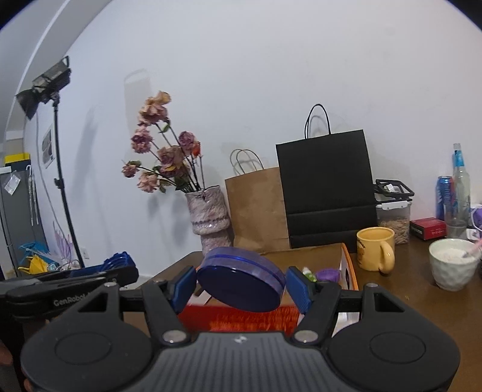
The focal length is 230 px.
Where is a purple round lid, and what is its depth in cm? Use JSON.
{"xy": [241, 279], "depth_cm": 12.8}
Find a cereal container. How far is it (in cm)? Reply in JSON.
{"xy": [393, 217], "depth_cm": 50.6}
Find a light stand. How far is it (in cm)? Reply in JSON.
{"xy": [61, 183], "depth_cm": 73.6}
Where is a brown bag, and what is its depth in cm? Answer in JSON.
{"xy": [256, 208], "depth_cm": 70.3}
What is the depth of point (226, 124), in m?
0.743
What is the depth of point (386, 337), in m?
0.048
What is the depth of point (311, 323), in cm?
6.3
